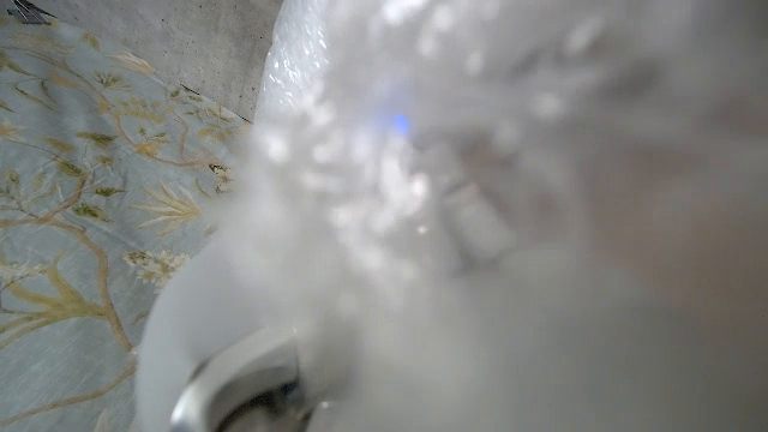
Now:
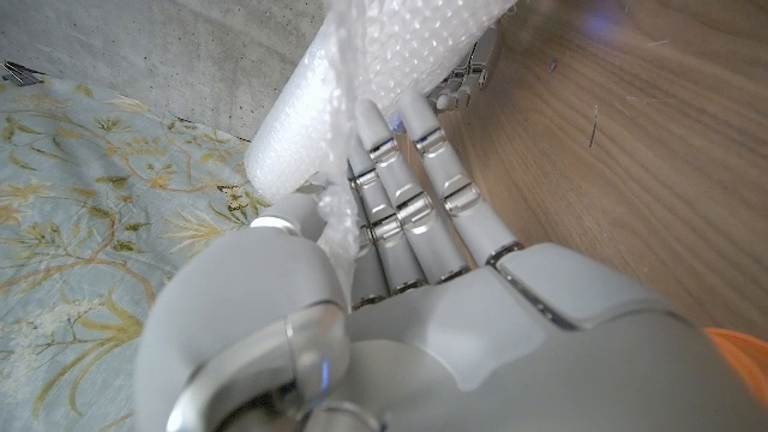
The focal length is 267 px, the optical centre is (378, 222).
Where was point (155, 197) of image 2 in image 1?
[139, 164]
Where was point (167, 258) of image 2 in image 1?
[134, 232]
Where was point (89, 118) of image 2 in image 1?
[88, 69]
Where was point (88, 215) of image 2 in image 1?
[56, 170]
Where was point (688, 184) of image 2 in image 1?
out of view
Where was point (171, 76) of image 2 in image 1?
[186, 43]
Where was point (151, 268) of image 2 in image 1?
[113, 240]
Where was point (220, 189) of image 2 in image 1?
[212, 168]
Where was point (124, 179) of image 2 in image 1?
[109, 139]
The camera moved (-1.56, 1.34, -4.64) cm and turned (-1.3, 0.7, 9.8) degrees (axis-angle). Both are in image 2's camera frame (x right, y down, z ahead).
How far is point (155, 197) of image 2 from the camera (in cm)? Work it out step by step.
In image 1: (139, 164)
Lens distortion: small
With the camera's turn undone = (139, 164) rotated by (1.3, -0.7, -9.8) degrees = (125, 199)
Disparity in x = 125 - 155 = -30 px
Pixels from centre = 125 - 378 = -253 px
Depth = (focal length * move right - pixels from centre * move ahead) / disparity = (267 * (-1.56) - (-253) * (-4.64)) / (-30) = (-416.52 - 1173.92) / (-30) = -1590.44 / (-30) = 53.0 cm
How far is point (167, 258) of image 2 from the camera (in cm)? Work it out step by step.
In image 1: (134, 232)
Lens distortion: small
With the camera's turn undone = (134, 232) rotated by (1.3, -0.7, -9.8) degrees = (133, 268)
Disparity in x = 133 - 167 = -34 px
Pixels from centre = 133 - 378 = -245 px
Depth = (focal length * move right - pixels from centre * move ahead) / disparity = (267 * (-1.56) - (-245) * (-4.64)) / (-34) = (-416.52 - 1136.8) / (-34) = -1553.32 / (-34) = 45.7 cm
